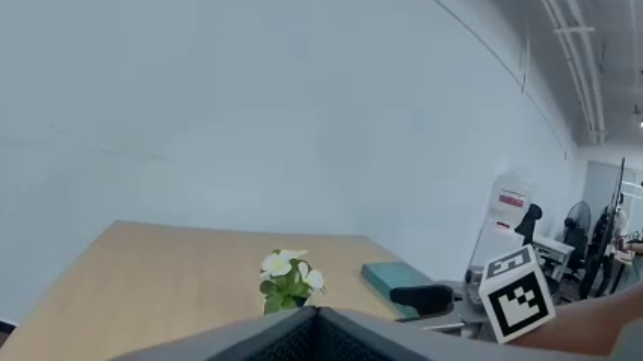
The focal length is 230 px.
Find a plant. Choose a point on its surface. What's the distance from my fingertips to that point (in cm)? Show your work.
Where the fingertips would meet: at (328, 306), depth ≈ 11.0 cm
Plant: at (289, 281), depth ≈ 33.3 cm
Forward = object depth − fingertip depth = 33.3 − 11.0 = 22.3 cm
Right of the fingertips ≈ -4.3 cm
Down from the fingertips ≈ 6.8 cm
Total distance = √(forward² + right² + down²) = √(22.3² + (-4.3)² + 6.8²) = 23.7 cm
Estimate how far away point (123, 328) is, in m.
0.268
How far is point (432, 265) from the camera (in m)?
1.403
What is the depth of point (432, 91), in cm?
105.6
